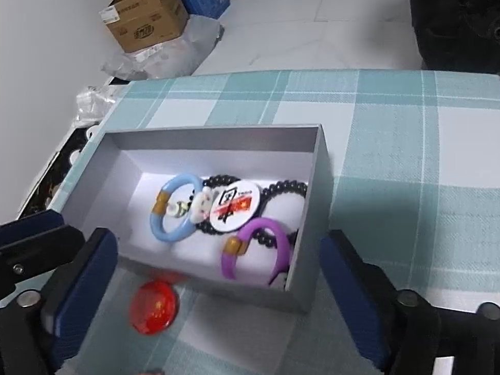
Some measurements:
Is the white round badge positioned on the right or on the left of the grey box at <118, 184>, as seen in the image?
Answer:
Right.
What is the camera-frame offset (left/right, up/down, forward/back) of the plastic bag at <179, 56> relative to the white round badge at <236, 205>?
Answer:
Left: 158mm, up: 364mm, forward: 876mm.
Which way in the image, up or down, should the robot move the plastic bag at <179, 56> to put it at the grey box at <118, 184>?
Answer:
Down.
is the white round badge more than 70mm across
(Y/N)
Answer:
N.
The grey box at <118, 184> is fixed. To meet it, should the plastic bag at <179, 56> go farther from the camera or closer to the camera? Reply with one of those two words.
Answer:
Closer.
